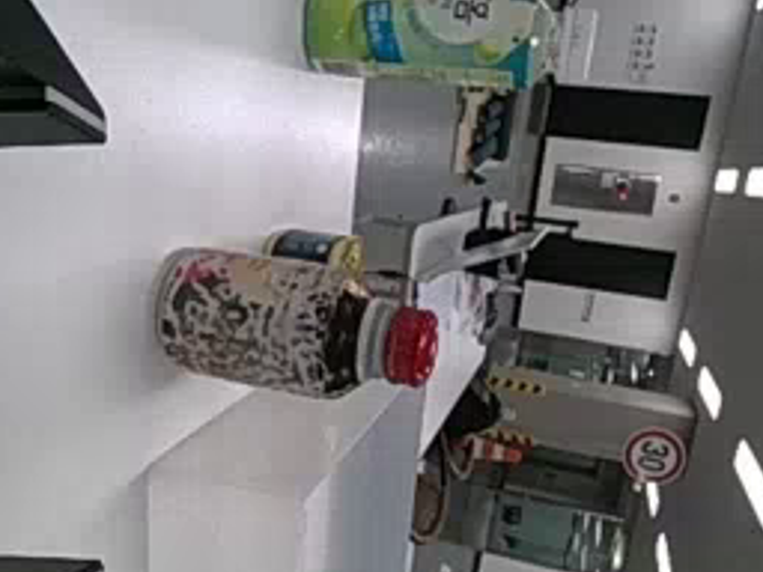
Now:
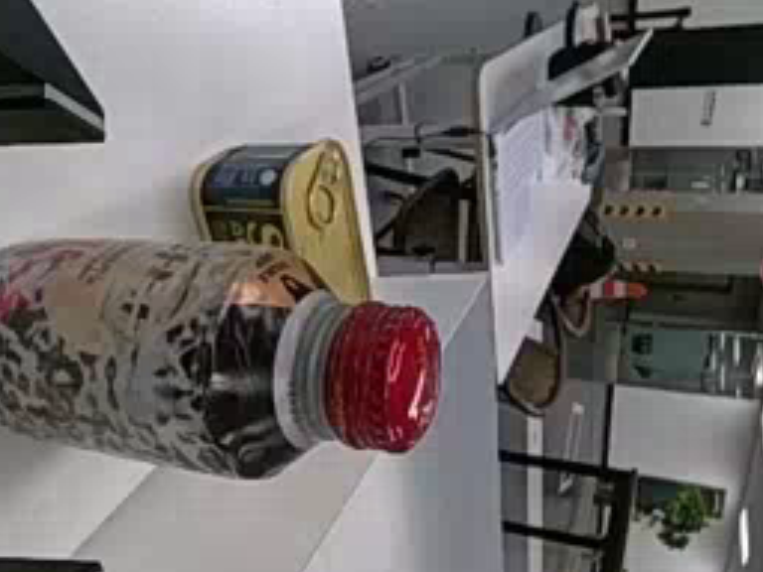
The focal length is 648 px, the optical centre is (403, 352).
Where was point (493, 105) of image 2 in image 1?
[420, 259]
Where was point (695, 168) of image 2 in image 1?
[573, 357]
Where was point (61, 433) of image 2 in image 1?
[212, 352]
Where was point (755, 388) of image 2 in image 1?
[612, 571]
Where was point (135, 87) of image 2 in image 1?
[258, 179]
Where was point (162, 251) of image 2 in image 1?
[296, 262]
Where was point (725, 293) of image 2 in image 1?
[591, 476]
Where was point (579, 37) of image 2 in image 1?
[491, 223]
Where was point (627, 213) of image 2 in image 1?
[511, 386]
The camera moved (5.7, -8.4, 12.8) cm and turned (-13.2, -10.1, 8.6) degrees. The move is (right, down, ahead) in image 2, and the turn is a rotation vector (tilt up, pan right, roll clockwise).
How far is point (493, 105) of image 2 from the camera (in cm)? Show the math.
Match in image 1: (420, 259)
Lens distortion: small
With the camera's turn undone = (420, 259) rotated by (13.2, 10.1, -8.6) degrees = (514, 84)
Shift in x = 514 - 493 = 21 px
Pixels from centre = 514 - 403 = 111 px
Depth = (focal length * move right - pixels from centre * move ahead) / shift = (648 * 5.7 - 111 * 12.8) / 21 = (3693.6 - 1420.8) / 21 = 2272.8 / 21 = 108.2 cm
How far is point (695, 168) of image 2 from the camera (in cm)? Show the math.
Match in image 1: (573, 357)
Lens distortion: small
With the camera's turn undone = (573, 357) rotated by (13.2, 10.1, -8.6) degrees = (697, 163)
Shift in y = 163 - 168 = -5 px, too small to triangulate
Depth ~ 880.6 cm
